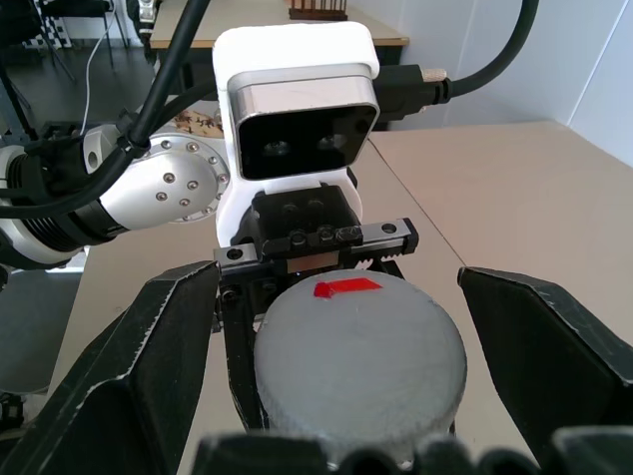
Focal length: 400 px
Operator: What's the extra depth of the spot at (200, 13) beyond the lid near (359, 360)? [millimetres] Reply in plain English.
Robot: 22 millimeters behind.
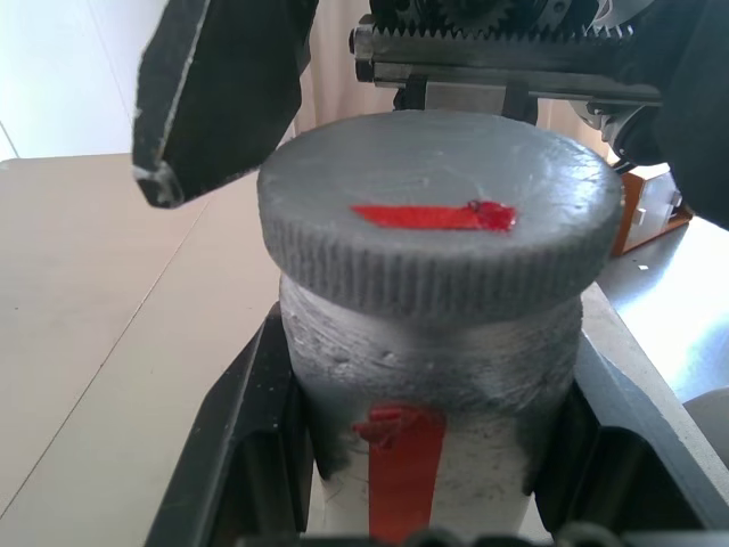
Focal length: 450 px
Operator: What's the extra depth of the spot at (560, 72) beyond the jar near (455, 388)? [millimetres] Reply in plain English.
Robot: 36 millimeters behind.
